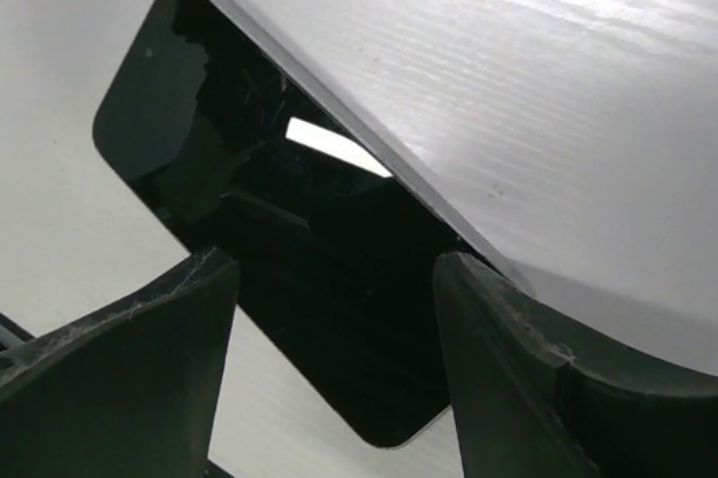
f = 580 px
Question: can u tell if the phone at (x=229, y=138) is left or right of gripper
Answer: left

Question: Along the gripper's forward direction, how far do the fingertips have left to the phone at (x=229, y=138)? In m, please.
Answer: 0.048

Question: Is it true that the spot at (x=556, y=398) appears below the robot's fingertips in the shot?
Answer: yes

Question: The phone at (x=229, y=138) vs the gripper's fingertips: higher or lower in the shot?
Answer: higher

